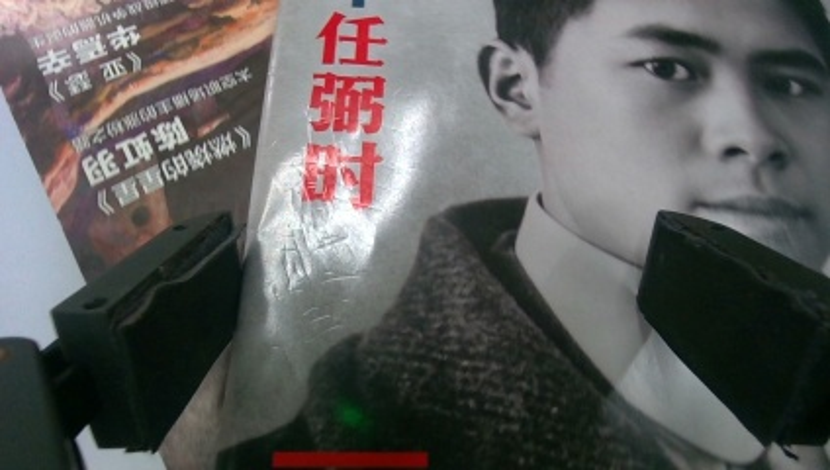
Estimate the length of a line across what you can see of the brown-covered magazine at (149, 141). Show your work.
Actual size ≈ 5.5 cm
Endpoints: (26, 141), (255, 141)
Size in pixels = 255 - 26 = 229 px
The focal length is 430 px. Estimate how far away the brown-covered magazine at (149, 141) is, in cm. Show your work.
Depth = focal length × actual size / size in pixels = 430 × 5.5 / 229 = 10.3 cm
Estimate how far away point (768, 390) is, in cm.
6.4
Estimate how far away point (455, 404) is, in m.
0.083
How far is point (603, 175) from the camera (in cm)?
10.0
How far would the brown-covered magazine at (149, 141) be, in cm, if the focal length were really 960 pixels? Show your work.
Depth = focal length × actual size / size in pixels = 960 × 5.5 / 229 = 23.1 cm
